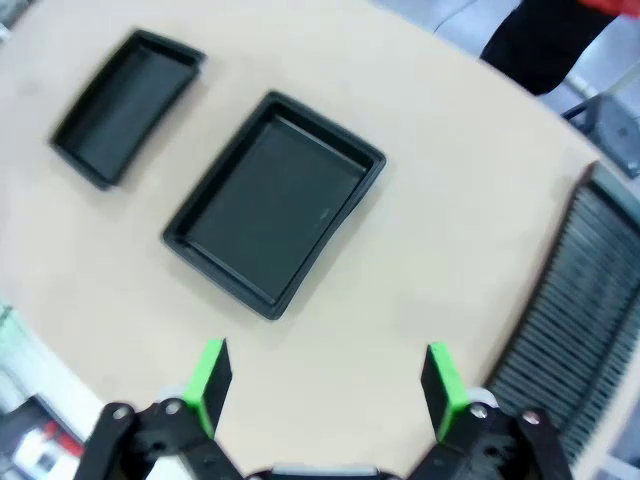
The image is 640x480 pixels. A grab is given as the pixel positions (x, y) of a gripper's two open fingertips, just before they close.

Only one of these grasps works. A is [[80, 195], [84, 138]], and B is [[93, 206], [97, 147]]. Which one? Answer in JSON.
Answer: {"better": "B", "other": "off_balance"}

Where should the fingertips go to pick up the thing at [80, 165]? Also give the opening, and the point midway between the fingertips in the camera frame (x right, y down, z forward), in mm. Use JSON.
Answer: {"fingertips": [[146, 117], [189, 114]], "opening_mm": 56, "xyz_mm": [-173, -152, 360]}

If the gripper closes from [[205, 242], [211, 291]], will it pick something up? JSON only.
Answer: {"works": false, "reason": "off_balance"}

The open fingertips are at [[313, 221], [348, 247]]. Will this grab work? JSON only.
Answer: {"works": true}

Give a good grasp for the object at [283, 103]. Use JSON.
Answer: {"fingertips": [[208, 160], [241, 181]]}

